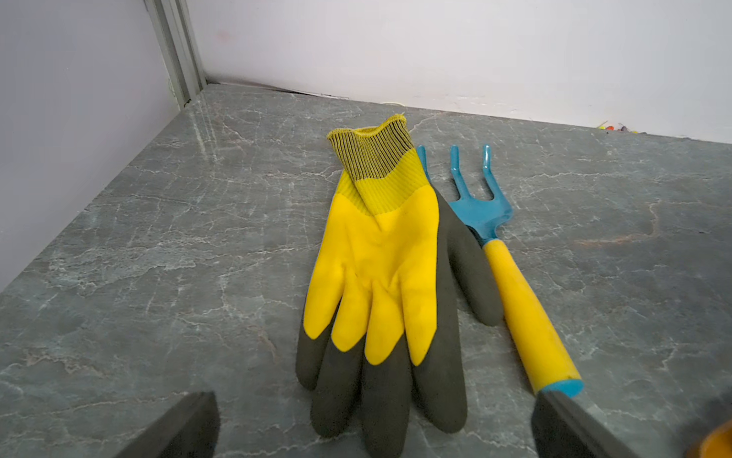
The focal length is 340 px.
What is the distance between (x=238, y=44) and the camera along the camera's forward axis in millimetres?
431

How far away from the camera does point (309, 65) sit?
1.438ft

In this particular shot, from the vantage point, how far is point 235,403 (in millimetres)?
182

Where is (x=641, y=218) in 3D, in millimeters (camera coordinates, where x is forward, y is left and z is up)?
(301, -248, 10)

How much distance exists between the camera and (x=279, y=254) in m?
0.249

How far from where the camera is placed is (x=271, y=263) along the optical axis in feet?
0.796

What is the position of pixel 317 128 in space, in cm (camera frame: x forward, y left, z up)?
(37.0, 5.3, 10.5)

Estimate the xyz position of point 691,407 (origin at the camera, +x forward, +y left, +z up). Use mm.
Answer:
(194, -187, -96)

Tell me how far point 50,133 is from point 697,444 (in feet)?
1.570

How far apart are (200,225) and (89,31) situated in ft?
0.711

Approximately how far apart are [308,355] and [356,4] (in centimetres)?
37.5

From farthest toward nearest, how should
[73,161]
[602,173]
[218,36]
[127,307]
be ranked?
[218,36] > [602,173] > [73,161] > [127,307]

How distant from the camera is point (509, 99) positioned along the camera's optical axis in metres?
0.440

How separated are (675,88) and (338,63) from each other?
16.47 inches

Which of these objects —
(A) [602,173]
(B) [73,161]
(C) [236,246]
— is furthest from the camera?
(A) [602,173]

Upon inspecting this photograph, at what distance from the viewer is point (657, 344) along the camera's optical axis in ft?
0.717

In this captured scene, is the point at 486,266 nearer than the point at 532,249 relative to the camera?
Yes

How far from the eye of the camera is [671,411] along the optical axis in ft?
0.629

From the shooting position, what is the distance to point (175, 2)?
395mm

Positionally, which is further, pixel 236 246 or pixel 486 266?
pixel 236 246

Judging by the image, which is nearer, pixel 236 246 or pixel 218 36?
pixel 236 246

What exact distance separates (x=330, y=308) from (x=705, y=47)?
0.504 metres

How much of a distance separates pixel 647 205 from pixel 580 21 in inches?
8.49
